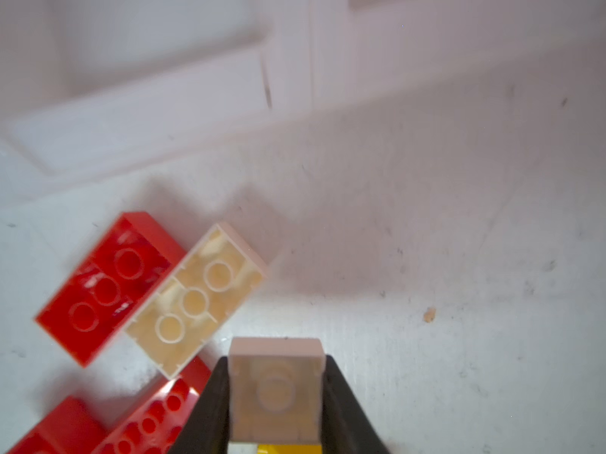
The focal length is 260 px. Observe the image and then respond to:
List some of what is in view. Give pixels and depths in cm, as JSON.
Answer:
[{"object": "small cream-white brick", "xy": [277, 392], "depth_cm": 8.0}, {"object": "cream brick", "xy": [196, 303], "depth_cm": 11.0}, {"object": "table", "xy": [472, 275], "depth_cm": 14.4}, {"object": "red brick", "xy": [105, 290], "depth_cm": 10.6}]

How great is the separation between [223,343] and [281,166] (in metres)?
0.094

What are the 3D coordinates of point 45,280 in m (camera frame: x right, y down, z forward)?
(-0.140, 0.027, 0.121)

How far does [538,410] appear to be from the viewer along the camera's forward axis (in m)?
0.153

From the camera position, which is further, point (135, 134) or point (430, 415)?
point (430, 415)

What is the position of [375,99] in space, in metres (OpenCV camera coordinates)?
(0.035, -0.059, 0.132)

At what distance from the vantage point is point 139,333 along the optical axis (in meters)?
0.108

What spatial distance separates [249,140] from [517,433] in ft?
0.668

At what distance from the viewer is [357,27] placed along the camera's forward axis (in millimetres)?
82

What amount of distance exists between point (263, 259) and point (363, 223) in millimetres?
55

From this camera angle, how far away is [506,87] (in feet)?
0.453

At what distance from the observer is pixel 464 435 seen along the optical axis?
15.0 cm

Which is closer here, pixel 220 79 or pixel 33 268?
pixel 220 79

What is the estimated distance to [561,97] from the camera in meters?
0.141

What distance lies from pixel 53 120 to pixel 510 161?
196mm

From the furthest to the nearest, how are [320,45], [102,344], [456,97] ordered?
[456,97] → [102,344] → [320,45]

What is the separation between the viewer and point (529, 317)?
148 millimetres

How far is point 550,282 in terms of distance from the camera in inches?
5.82
